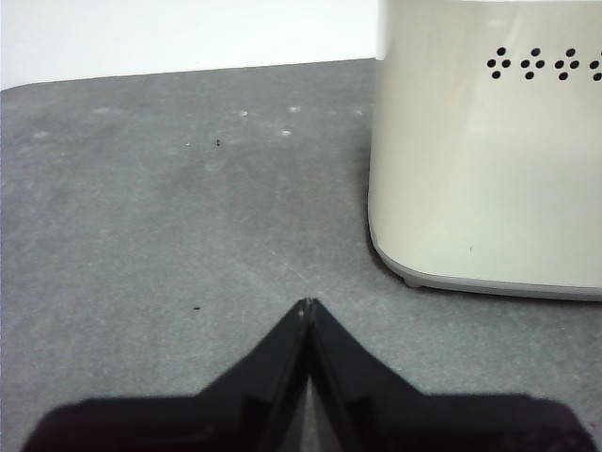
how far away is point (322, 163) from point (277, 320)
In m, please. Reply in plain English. Point (277, 320) and point (322, 163) are 0.202 metres apart.
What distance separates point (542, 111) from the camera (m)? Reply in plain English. Point (542, 111) lies at roughly 0.185 metres from the camera.
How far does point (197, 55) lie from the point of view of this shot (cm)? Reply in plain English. Seen from the camera, point (197, 55) lies at a depth of 67.2 centimetres.
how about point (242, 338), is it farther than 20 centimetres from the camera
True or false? true
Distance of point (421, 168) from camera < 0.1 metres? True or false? false
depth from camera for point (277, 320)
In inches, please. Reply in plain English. Looking through the camera, point (277, 320) is about 10.4 inches away.
